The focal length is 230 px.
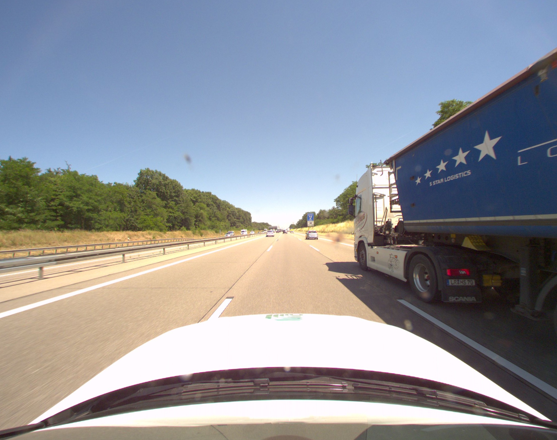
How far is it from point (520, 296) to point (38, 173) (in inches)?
2169

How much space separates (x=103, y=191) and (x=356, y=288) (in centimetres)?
5323

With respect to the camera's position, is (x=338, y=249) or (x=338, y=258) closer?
(x=338, y=258)

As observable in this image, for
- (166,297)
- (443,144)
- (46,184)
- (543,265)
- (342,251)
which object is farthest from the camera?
(46,184)

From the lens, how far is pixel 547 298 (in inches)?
120

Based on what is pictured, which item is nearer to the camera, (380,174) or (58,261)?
(380,174)

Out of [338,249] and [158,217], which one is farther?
[158,217]

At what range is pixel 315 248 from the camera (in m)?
18.7

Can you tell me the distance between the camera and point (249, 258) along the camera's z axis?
12721 millimetres

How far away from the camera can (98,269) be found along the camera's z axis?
984cm

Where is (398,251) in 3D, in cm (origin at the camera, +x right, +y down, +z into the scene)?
(303, 79, 577)

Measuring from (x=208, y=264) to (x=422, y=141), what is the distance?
9.05 m

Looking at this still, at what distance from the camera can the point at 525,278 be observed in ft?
10.3

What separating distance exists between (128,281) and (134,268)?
3118mm

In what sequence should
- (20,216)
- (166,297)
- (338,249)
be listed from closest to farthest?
(166,297) < (338,249) < (20,216)

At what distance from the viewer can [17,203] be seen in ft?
132

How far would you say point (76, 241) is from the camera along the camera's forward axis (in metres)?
32.4

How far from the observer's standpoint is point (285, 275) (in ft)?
25.1

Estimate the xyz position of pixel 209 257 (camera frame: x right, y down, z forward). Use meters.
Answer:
(-3.91, 2.15, 13.16)

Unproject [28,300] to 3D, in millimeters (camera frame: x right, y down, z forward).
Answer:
(-5709, 1830, 5310)

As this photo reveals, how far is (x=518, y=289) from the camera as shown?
10.3ft

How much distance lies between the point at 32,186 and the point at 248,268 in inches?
1956

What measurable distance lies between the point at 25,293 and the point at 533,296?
10.5 m
